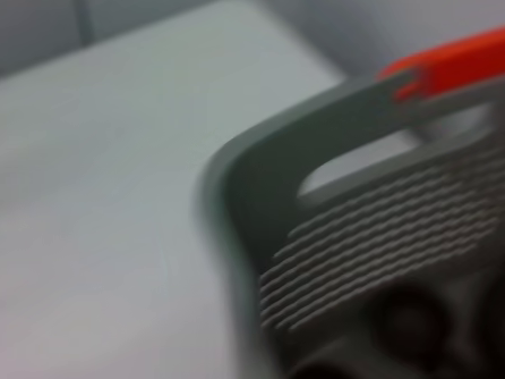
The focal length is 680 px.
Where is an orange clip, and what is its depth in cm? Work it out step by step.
Position in the image: (458, 60)
Edge pixels: (444, 43), (458, 88)
Apparent size = √((458 − 444)² + (88 − 43)²) = 47 px
Real size ≈ 2.4 cm
Distance from the camera = focal length × real size ÷ apparent size = 680 × 2.4 ÷ 47 = 34.7 cm
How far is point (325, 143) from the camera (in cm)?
33.9
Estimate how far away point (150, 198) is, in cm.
55.7
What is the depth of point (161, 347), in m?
0.458
